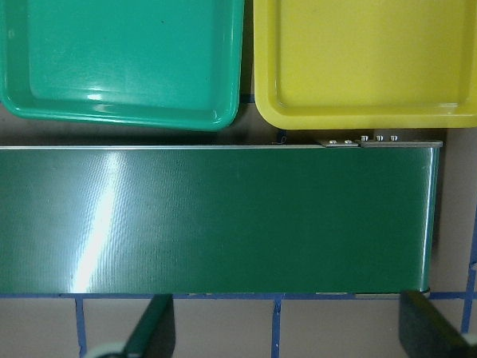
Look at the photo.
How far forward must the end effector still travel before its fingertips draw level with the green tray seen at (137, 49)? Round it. 26 centimeters
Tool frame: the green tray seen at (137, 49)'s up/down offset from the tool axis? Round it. Up: 16 centimeters
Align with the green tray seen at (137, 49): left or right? Left
